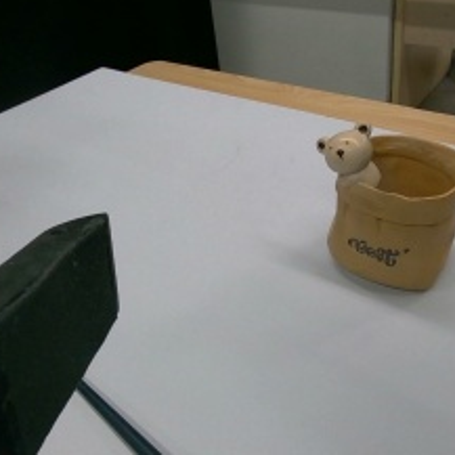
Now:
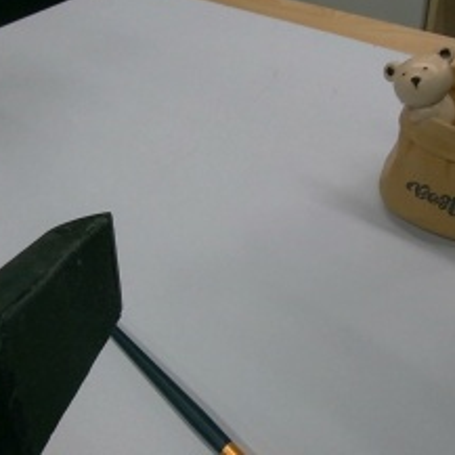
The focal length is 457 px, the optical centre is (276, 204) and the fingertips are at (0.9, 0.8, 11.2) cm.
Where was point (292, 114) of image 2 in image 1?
[252, 183]
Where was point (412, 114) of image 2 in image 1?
[342, 180]
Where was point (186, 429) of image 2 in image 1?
out of view
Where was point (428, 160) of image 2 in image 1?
[362, 219]
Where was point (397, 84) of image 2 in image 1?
[327, 156]
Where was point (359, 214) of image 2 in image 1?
[311, 270]
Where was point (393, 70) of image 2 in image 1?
[323, 144]
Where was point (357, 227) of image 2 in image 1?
[309, 282]
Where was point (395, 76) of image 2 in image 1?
[325, 149]
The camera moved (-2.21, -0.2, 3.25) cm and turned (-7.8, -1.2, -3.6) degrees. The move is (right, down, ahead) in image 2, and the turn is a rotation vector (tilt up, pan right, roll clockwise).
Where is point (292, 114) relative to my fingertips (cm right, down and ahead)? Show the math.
In image 1: (252, 183)
Lens distortion: small
With the camera's turn undone = (252, 183) rotated by (7.8, 1.2, 3.6) degrees = (265, 119)
Disparity in x = 265 - 292 = -27 px
Pixels from centre = 265 - 276 = -11 px
Depth = (focal length * move right - pixels from centre * move ahead) / disparity = (457 * (-2.21) - (-11) * 3.25) / (-27) = (-1009.97 - (-35.75)) / (-27) = -974.22 / (-27) = 36.1 cm
Right of the camera = (x - centre x) * depth / focal length = (292 - 276) * 36.1 / 457 = 1.3 cm
Down from the camera = (y - centre y) * depth / focal length = (114 - 204) * 36.1 / 457 = -7.1 cm
Offset = (right, down, depth) - fingertips = (1.3, -7.1, 36.1) - (0.9, 0.8, 11.2) = (0.4, -7.9, 24.9) cm
Between the fingers? no
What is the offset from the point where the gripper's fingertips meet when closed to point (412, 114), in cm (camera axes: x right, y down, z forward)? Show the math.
In image 1: (342, 180)
Lens distortion: small
With the camera's turn undone = (342, 180) rotated by (7.8, 1.2, 3.6) degrees = (356, 121)
Disparity in x = 356 - 412 = -56 px
Pixels from centre = 356 - 276 = 80 px
Depth = (focal length * move right - pixels from centre * move ahead) / disparity = (457 * (-2.21) - 80 * 3.25) / (-56) = (-1009.97 - 260) / (-56) = -1269.97 / (-56) = 22.7 cm
Right of the camera = (x - centre x) * depth / focal length = (412 - 276) * 22.7 / 457 = 6.8 cm
Down from the camera = (y - centre y) * depth / focal length = (114 - 204) * 22.7 / 457 = -4.5 cm
Offset = (right, down, depth) - fingertips = (6.8, -4.5, 22.7) - (0.9, 0.8, 11.2) = (5.9, -5.3, 11.5) cm
Between the fingers? no
